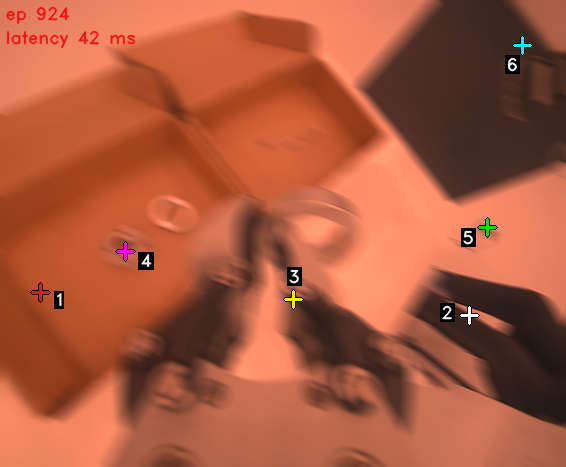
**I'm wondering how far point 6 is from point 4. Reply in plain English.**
About 1.254 m, straight-line.

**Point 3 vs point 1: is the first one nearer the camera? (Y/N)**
Y

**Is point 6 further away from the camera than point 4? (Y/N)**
Y

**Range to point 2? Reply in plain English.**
The depth is 1.042 m.

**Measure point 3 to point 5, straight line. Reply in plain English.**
approx 2.324 m

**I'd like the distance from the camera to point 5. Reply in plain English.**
Its depth is about 1.857 m.

